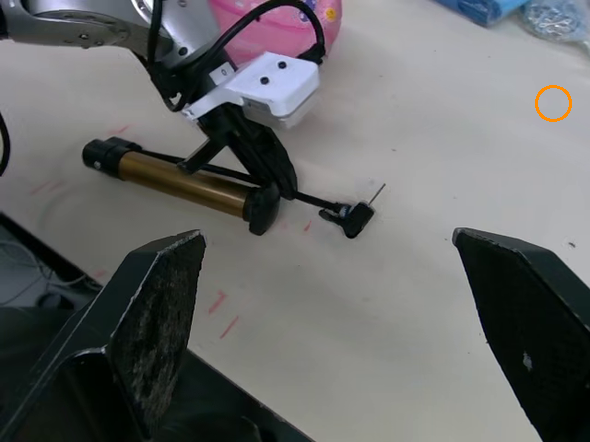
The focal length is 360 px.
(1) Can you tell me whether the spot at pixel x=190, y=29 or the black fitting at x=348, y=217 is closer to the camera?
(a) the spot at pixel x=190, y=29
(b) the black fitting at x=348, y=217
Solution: a
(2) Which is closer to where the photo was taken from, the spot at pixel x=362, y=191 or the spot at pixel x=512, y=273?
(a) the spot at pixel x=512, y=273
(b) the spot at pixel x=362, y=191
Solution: a
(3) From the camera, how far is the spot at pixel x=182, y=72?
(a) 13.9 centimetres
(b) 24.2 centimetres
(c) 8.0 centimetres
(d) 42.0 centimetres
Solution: b
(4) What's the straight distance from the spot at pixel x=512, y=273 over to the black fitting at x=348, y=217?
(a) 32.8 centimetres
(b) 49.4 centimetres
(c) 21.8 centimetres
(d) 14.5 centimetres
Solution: c
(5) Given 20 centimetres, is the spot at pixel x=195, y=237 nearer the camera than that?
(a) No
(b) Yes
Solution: b
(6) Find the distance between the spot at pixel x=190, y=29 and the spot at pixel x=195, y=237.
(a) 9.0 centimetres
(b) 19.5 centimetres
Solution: b
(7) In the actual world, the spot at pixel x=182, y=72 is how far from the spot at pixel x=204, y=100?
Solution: 2.3 centimetres
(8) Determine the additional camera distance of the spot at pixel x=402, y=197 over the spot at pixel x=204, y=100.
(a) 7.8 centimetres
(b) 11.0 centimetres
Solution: a
